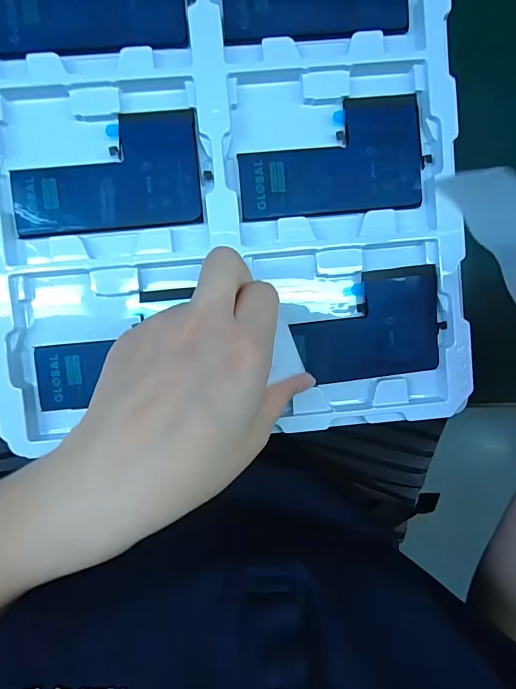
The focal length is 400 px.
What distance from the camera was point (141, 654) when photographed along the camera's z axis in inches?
6.70

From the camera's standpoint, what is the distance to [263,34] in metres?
0.232

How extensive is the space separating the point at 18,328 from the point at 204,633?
0.622ft

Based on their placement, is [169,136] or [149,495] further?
[169,136]

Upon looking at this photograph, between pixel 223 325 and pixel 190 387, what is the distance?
0.103 ft

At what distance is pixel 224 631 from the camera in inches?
7.12

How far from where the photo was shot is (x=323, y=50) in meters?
0.233

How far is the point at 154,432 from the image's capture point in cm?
15.9

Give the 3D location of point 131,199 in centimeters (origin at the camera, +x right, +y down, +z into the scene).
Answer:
(-7.4, -8.5, 23.5)

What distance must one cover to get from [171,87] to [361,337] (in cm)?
18.4

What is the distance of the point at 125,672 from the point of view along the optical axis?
164mm

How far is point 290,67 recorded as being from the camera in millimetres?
231

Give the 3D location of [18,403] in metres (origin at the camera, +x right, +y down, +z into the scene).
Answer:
(-0.139, 0.035, 0.233)

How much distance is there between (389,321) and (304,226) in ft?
0.252

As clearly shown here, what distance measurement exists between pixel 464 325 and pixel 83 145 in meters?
0.248

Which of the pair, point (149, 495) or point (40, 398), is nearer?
point (149, 495)

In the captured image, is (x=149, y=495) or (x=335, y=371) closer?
(x=149, y=495)

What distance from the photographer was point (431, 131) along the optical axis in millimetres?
239

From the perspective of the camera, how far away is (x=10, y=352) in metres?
0.234

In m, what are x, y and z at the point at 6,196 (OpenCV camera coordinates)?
(-0.147, -0.086, 0.234)

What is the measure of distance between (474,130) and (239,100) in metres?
0.310
